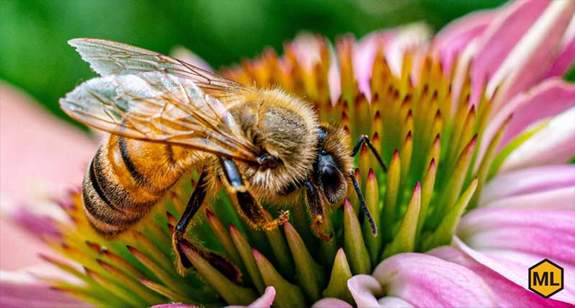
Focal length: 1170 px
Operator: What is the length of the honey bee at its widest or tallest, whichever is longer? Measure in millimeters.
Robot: Roughly 15 mm.
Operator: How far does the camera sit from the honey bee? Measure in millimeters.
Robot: Roughly 50 mm.
